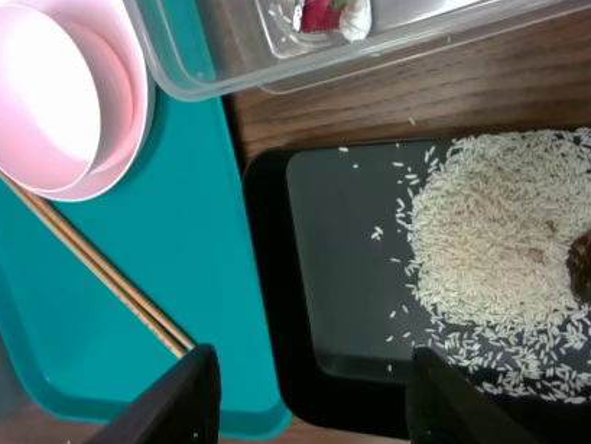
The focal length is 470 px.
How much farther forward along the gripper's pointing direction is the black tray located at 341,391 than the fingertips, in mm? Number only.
174
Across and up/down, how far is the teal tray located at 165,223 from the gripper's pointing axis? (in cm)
11.1 left, then 9.2 down
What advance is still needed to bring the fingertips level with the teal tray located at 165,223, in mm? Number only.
242
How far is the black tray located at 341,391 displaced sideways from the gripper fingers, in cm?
2.1 right
